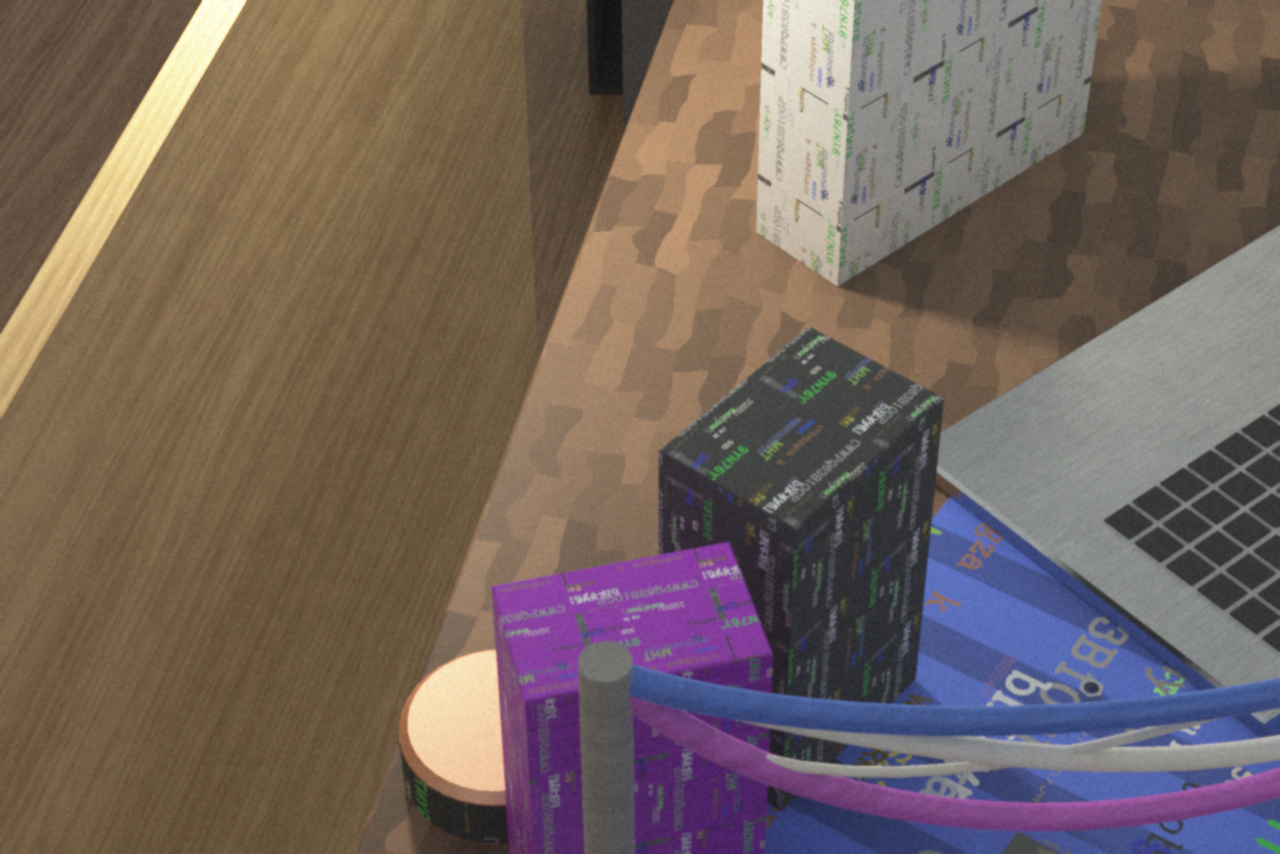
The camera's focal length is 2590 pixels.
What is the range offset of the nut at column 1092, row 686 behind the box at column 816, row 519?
around 153 mm
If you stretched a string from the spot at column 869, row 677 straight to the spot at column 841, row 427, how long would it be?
around 138 mm
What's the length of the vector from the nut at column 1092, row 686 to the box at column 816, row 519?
around 217 mm
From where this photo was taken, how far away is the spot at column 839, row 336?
around 1316 mm
